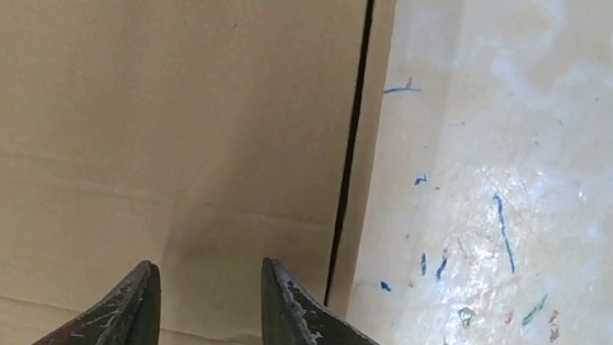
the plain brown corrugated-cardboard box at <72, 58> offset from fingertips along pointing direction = 2 in.
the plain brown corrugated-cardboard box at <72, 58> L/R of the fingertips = Left.
